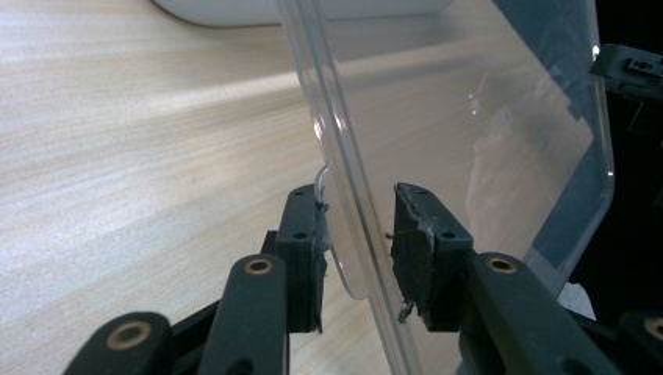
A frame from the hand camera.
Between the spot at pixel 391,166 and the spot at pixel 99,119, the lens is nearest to the spot at pixel 99,119.
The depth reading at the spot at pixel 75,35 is 13 cm.
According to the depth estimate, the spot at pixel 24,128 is 11 cm from the camera.
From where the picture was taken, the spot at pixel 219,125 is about 15 cm away.
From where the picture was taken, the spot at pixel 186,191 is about 13 cm away.
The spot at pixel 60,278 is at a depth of 10 cm.
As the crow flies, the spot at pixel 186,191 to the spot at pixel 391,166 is 9 cm.
